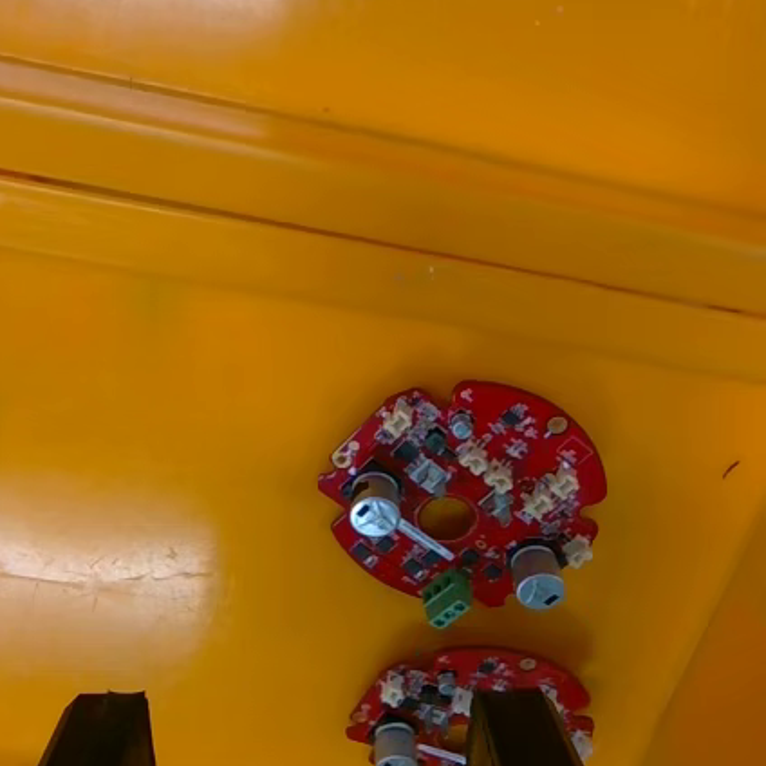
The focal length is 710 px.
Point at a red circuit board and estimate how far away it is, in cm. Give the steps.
Position in the image: (539, 450)
Edges: (329, 471), (585, 507)
Size in pixels = √((585 − 329)² + (507 − 471)²) = 259 px
Real size ≈ 8.6 cm
Distance from the camera = focal length × real size / size in pixels = 710 × 8.6 / 259 = 23.6 cm
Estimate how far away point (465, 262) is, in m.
0.153
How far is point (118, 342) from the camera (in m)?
0.227
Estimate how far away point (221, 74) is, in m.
0.199
